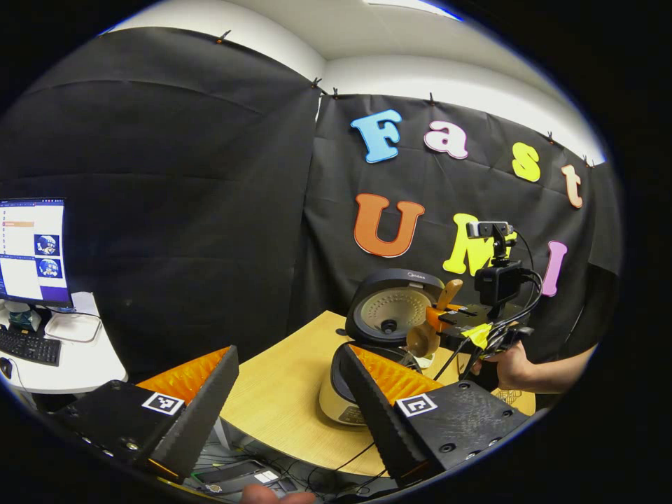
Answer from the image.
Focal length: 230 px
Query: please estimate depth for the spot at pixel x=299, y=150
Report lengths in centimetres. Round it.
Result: Looks like 96 cm.
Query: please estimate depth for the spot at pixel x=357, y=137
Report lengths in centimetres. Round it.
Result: Looks like 103 cm.
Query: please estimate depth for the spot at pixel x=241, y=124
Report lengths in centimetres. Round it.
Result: Looks like 67 cm.
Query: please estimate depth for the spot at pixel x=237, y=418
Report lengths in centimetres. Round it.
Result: Looks like 32 cm.
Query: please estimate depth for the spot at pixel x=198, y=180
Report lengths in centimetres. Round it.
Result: Looks like 62 cm.
